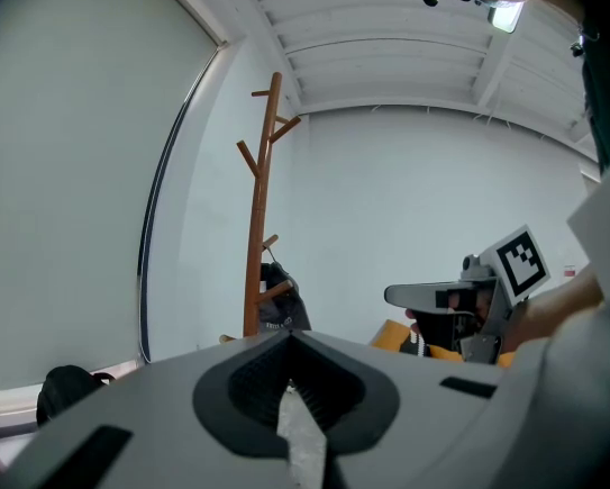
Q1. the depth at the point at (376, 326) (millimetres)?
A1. The depth is 1186 mm.

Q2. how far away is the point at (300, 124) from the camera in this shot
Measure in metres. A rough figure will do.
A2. 1.52 m, roughly.

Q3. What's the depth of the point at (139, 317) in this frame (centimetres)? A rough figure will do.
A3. 48 cm.

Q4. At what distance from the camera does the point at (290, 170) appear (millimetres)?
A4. Maybe 1395 mm.

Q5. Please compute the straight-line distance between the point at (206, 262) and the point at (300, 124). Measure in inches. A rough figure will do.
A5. ~64 in

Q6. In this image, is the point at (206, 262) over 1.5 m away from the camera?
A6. no

